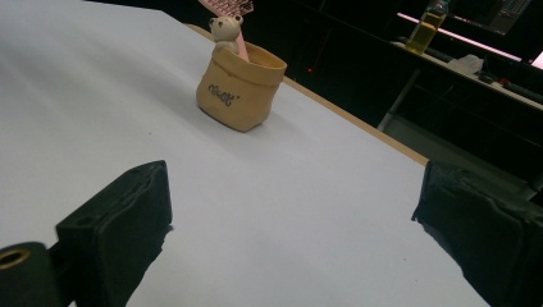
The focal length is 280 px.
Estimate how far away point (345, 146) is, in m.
0.366
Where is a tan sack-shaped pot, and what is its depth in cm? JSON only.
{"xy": [238, 86], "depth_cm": 27.7}
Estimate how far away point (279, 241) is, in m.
0.198
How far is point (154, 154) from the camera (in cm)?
22.9
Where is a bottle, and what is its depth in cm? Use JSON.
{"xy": [432, 18], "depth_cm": 106.7}
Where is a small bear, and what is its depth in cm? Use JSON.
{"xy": [224, 26], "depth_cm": 26.3}
